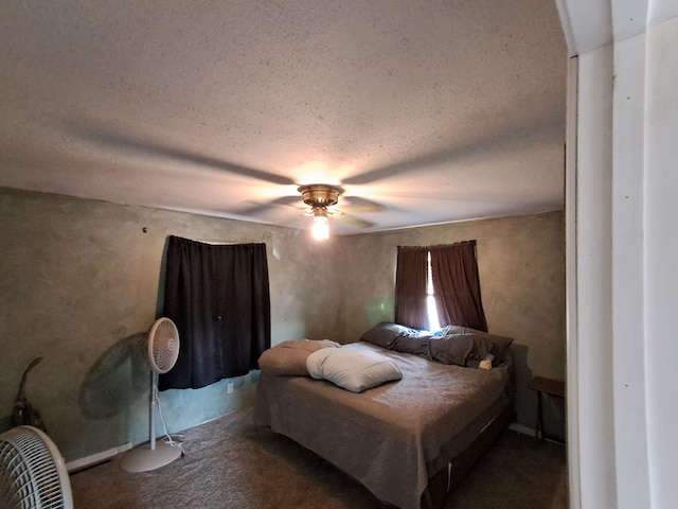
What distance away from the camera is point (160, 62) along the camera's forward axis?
2.93 ft

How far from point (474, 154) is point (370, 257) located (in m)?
3.07

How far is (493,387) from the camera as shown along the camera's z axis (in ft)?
8.55

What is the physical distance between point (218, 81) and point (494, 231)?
126 inches

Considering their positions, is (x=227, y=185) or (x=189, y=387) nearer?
(x=227, y=185)

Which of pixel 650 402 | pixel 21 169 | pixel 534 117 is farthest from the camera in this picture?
pixel 21 169

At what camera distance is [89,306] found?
260 centimetres

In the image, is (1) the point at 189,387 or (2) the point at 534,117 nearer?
(2) the point at 534,117

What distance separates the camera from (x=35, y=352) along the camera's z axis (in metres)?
2.33

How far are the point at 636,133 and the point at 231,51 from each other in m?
0.94

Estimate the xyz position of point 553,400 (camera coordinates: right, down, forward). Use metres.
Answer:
(2.10, 1.43, 2.93)

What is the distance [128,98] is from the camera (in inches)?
41.9

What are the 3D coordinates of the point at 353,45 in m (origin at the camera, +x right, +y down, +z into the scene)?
(0.04, -0.58, 0.83)

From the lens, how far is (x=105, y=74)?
3.10 ft

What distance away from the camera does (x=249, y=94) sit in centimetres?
106

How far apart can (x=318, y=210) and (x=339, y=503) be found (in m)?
2.07

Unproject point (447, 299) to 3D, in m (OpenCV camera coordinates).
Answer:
(1.32, 0.55, 3.63)

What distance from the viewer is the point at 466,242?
11.6 ft

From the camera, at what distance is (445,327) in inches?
140

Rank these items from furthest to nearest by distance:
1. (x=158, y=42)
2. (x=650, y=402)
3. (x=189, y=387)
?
1. (x=189, y=387)
2. (x=158, y=42)
3. (x=650, y=402)

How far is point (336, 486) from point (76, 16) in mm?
2876

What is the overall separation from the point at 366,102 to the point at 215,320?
288cm

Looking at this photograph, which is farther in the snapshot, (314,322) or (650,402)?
(314,322)
